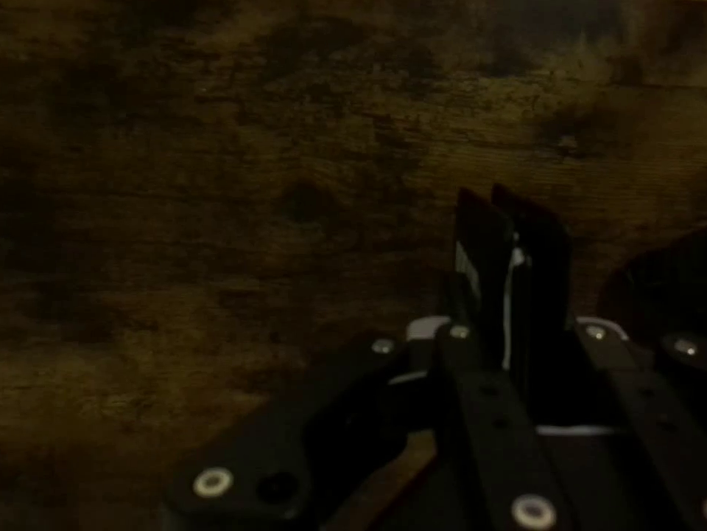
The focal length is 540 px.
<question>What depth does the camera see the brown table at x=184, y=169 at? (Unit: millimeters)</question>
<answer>Somewhere near 328 millimeters.</answer>
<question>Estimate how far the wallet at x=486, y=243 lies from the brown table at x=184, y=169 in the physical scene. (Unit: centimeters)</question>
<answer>Somewhere around 23.1 centimeters.</answer>
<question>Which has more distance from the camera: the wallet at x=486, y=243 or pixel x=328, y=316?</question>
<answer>I'd go with pixel x=328, y=316.</answer>
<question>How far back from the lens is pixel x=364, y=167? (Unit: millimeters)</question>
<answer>I'd say 324 millimeters.</answer>
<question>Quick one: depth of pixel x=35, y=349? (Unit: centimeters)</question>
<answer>About 34.8 centimeters.</answer>
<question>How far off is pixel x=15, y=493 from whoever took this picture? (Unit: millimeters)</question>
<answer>Looks like 363 millimeters.</answer>
